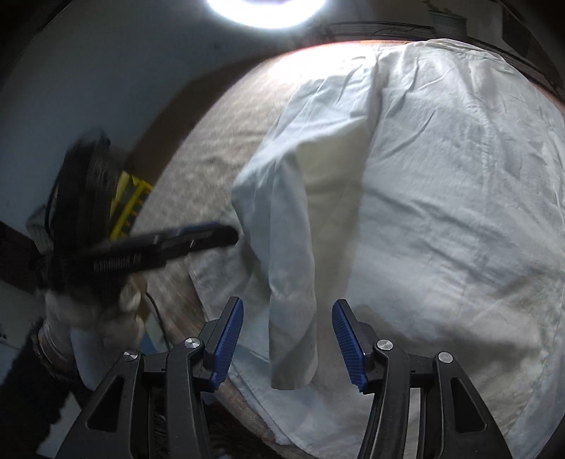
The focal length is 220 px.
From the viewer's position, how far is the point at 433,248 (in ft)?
0.42

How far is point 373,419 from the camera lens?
47 millimetres

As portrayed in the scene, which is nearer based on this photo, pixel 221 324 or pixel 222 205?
pixel 221 324

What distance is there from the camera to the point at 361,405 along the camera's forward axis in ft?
0.37

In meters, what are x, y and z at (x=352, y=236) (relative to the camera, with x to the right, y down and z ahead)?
(0.053, -0.007, 0.162)

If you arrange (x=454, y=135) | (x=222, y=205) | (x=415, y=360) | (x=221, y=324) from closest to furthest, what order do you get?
(x=415, y=360) → (x=221, y=324) → (x=454, y=135) → (x=222, y=205)

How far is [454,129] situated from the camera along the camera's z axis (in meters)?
0.15

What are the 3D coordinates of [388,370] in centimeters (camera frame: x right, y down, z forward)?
(3.7, 4.5, 6.2)

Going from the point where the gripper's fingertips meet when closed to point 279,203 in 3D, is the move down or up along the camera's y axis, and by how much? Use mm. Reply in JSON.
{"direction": "up", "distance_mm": 66}

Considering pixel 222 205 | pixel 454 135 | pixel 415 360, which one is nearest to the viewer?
pixel 415 360

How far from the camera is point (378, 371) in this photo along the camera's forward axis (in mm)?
68

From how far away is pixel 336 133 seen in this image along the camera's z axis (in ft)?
0.58

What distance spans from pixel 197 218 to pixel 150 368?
245 mm

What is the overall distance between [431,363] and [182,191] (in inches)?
15.75

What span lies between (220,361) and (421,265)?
136 mm

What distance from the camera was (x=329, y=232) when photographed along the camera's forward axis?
17.3 centimetres

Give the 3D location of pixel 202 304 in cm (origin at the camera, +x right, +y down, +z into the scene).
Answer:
(-8.8, 6.4, 22.0)

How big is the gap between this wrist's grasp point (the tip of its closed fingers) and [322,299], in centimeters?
3.9

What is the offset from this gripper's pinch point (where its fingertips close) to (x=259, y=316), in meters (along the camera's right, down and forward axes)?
(-0.021, 0.022, 0.045)

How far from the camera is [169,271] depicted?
10.98 inches

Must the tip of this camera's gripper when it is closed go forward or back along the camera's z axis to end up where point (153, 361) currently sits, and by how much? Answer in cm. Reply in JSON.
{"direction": "back", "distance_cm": 5.7}

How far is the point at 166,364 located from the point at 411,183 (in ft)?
0.66

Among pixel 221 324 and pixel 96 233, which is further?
pixel 96 233

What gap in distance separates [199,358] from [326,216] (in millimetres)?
144

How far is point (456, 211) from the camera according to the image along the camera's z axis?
0.420 ft

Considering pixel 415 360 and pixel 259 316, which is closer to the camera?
pixel 415 360

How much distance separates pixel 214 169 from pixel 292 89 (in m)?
0.20
